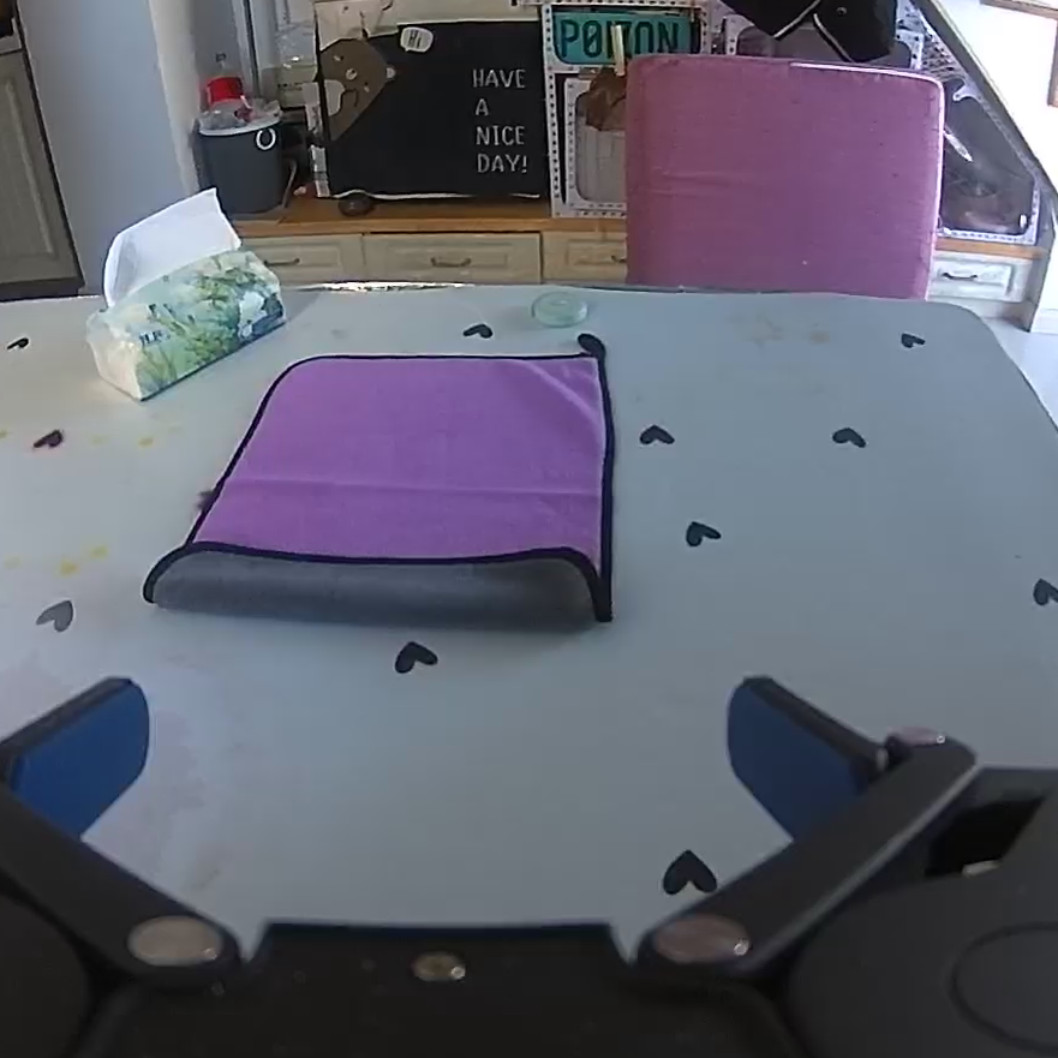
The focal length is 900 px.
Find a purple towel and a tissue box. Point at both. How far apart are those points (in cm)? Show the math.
Purple towel: at (476, 462), depth ≈ 67.7 cm
Tissue box: at (202, 311), depth ≈ 80.2 cm
Offset in the image plane ≈ 28.6 cm
Depth offset = 80.2 - 67.7 = 12.5 cm
Total distance = √(offset in the image plane² + depth offset²) = √(28.6² + 12.5²) = 31.2 cm
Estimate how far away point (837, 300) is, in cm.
85.1
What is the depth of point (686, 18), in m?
1.93
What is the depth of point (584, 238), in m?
2.31
